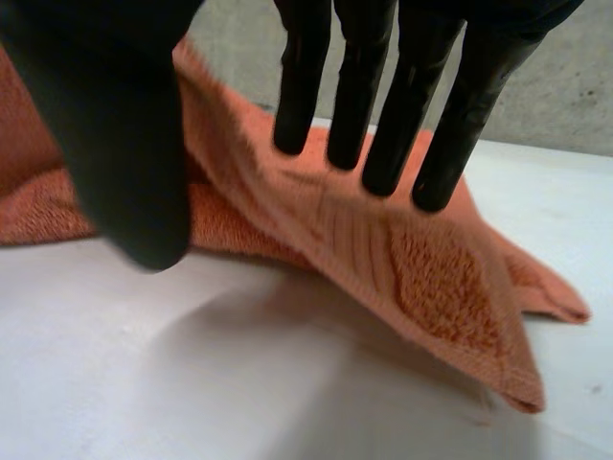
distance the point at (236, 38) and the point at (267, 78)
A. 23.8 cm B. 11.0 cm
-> B
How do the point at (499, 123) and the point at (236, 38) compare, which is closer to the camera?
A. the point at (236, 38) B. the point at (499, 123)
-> B
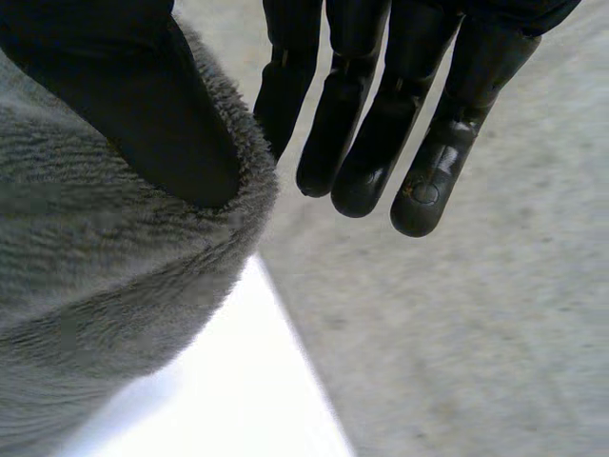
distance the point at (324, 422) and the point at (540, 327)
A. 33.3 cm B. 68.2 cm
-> A
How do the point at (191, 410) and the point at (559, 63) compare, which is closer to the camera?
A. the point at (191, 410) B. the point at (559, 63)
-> A
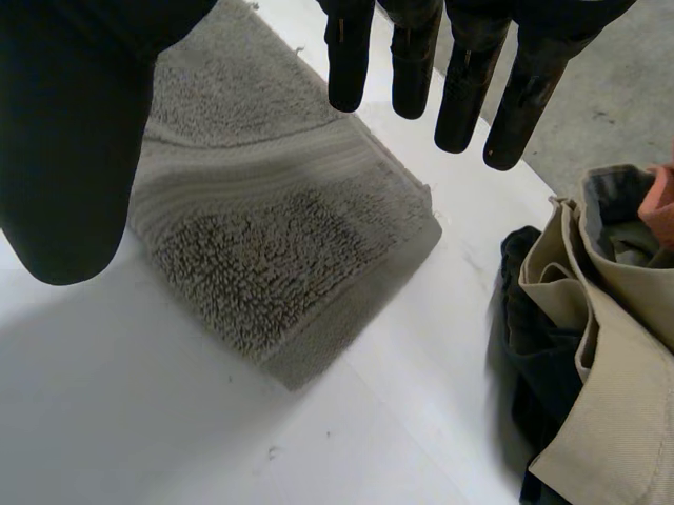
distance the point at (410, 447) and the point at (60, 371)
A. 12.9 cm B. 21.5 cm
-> A
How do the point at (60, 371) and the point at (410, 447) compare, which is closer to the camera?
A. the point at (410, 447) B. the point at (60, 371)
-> B
